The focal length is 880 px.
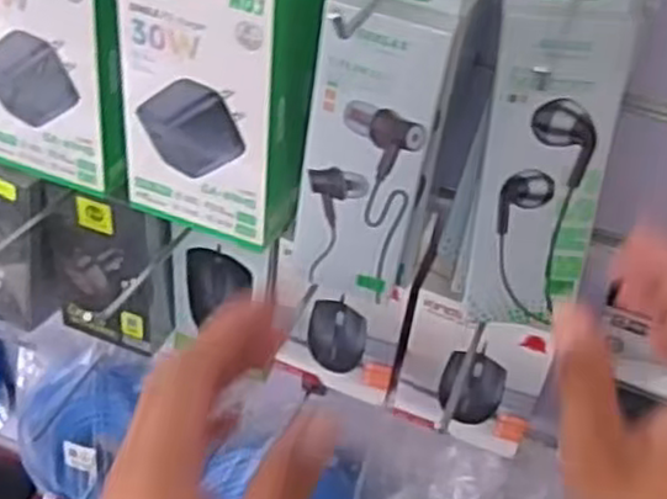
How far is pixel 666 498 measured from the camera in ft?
1.047

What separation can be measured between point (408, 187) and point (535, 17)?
0.105 m

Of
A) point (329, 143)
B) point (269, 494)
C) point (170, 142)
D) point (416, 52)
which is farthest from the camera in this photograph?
point (170, 142)

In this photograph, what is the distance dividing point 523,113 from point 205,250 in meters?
0.287

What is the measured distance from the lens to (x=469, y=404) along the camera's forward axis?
0.624 m

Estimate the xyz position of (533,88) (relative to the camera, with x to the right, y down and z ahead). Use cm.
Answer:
(9.7, -7.9, 41.9)

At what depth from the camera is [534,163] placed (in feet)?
1.446

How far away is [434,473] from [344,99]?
0.400 meters

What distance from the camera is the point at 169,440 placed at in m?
0.335

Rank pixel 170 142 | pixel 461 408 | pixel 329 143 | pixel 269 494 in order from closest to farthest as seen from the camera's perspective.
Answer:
pixel 269 494 → pixel 329 143 → pixel 170 142 → pixel 461 408

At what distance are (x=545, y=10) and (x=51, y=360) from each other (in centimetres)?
59.5

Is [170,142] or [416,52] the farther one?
[170,142]

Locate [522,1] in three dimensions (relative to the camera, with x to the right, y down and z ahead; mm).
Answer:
(89, -118, 406)

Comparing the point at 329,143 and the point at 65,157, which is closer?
the point at 329,143

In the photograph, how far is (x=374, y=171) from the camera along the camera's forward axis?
441mm

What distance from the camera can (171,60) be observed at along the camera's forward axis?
1.503 ft

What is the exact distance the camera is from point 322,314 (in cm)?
62.9

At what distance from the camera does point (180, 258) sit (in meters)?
0.642

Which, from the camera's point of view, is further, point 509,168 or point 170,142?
point 170,142

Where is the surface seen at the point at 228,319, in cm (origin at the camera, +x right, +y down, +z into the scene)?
(-4.2, 2.8, 35.9)

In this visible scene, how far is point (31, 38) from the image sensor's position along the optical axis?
19.16 inches

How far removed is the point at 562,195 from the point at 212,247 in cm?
26.5

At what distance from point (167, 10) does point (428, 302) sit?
0.259 m
